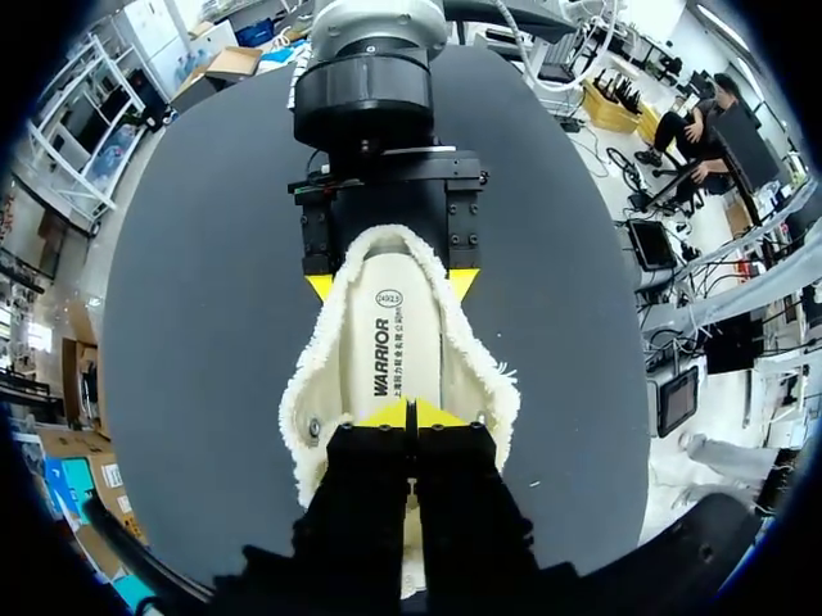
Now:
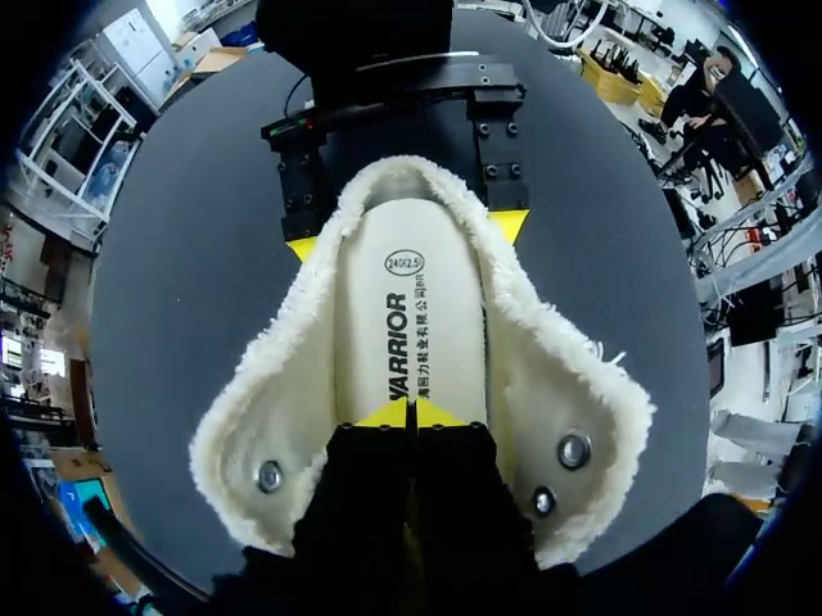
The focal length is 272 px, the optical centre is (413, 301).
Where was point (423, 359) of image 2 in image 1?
[398, 364]
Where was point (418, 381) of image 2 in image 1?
[394, 378]
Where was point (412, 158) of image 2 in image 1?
[398, 227]
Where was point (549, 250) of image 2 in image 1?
[500, 292]
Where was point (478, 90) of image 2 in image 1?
[450, 180]
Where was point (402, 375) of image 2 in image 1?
[384, 373]
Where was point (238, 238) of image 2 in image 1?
[261, 259]
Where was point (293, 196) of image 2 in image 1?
[311, 243]
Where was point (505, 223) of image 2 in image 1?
[459, 280]
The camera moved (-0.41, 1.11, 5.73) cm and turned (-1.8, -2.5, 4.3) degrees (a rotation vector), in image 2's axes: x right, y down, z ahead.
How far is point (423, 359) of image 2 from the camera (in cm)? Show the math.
Match in image 1: (398, 364)
Lens distortion: small
With the camera's turn undone = (398, 364) rotated by (1.8, 2.5, -4.3) degrees = (414, 355)
Parallax in x = 414 − 423 = -9 px, too small to triangulate
Depth ≈ 10.6 cm
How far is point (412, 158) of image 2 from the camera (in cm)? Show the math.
Match in image 1: (398, 227)
Lens distortion: too large to triangulate
Depth ≈ 10.9 cm
